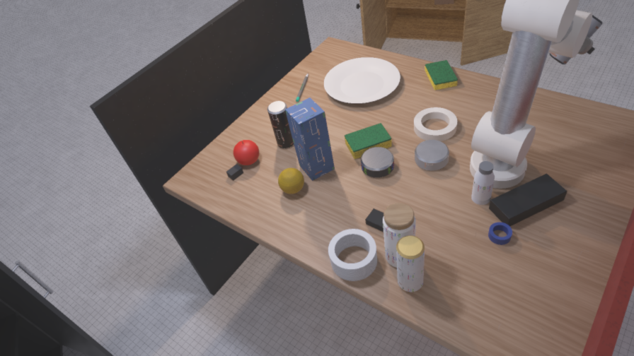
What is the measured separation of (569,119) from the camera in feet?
4.007

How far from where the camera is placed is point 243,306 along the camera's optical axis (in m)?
1.791

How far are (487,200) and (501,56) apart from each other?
1.838 m

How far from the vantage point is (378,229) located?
1071 millimetres

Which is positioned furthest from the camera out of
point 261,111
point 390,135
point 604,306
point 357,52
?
point 357,52

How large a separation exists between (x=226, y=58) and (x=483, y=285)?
39.29 inches

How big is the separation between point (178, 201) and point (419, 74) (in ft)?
2.848

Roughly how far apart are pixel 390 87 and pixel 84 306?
1512 mm

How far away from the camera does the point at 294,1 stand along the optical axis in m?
1.619

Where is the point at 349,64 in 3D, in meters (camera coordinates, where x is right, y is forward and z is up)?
(0.107, 1.510, 0.371)

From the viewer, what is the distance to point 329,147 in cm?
116.5

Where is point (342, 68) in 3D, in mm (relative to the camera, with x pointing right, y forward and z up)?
(84, 1504, 355)

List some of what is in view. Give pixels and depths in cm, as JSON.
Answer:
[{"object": "box", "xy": [310, 138], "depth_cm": 111.2}, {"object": "block", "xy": [234, 171], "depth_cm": 124.6}, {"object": "jar", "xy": [397, 228], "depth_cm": 89.3}, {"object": "can", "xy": [431, 155], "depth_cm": 116.1}]

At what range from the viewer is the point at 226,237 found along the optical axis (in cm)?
177.4

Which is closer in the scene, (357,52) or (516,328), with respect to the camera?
(516,328)

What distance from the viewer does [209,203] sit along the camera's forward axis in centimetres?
121.1

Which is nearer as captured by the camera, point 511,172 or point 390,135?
point 511,172

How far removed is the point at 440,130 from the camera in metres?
1.232
